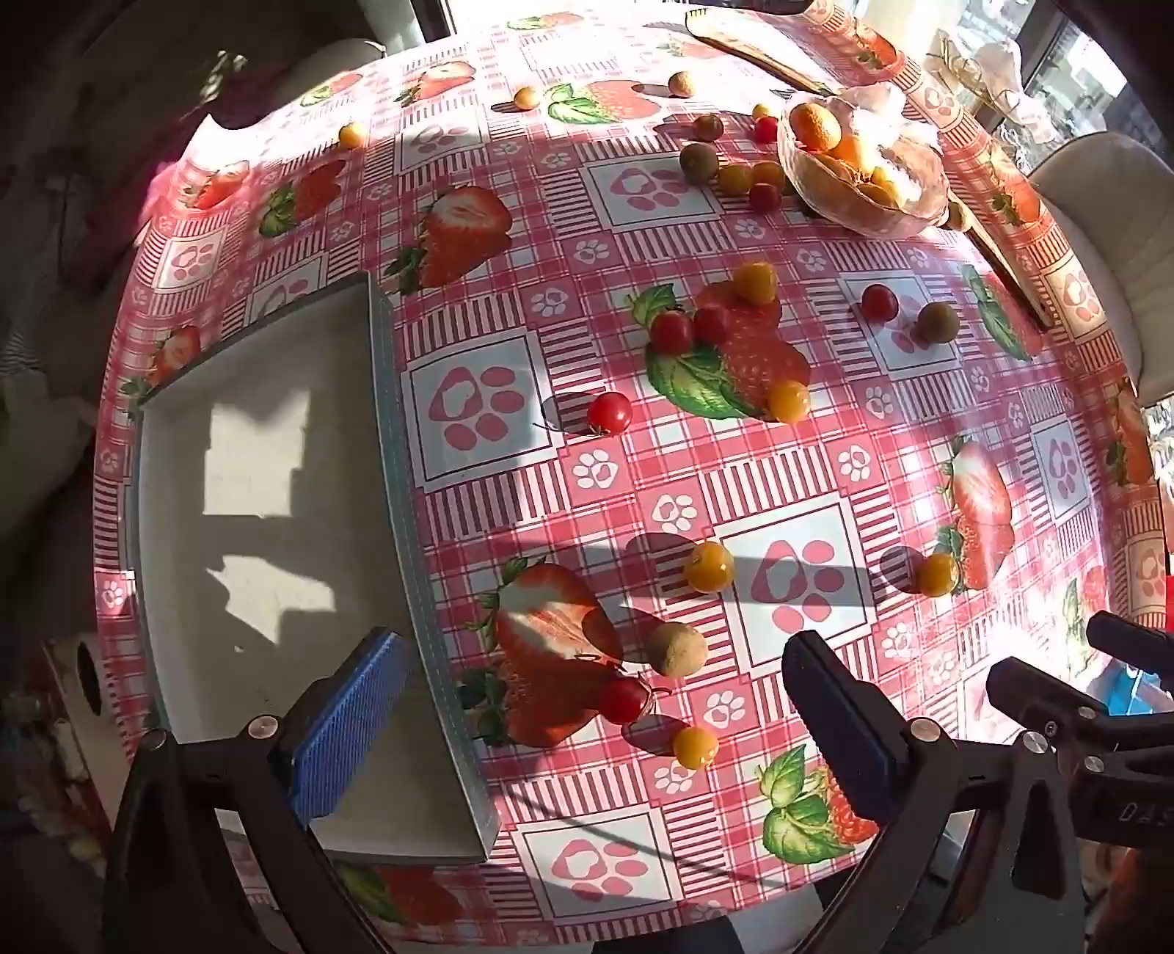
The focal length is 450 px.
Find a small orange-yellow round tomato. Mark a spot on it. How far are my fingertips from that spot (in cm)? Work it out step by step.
Where the fingertips would meet: at (590, 618), depth ~ 13.1 cm
Small orange-yellow round tomato: at (711, 564), depth ~ 18.4 cm
Ahead = object depth - fingertip depth = 18.4 - 13.1 = 5.3 cm
Right of the fingertips ~ 5.0 cm
Down from the fingertips ~ -0.8 cm
Distance = sqrt(ahead**2 + right**2 + down**2) = sqrt(5.3**2 + 5.0**2 + (-0.8)**2) = 7.3 cm
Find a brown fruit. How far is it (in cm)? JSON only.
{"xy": [674, 647], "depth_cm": 17.4}
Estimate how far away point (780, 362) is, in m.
0.214
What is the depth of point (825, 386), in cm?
21.1
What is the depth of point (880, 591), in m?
0.193
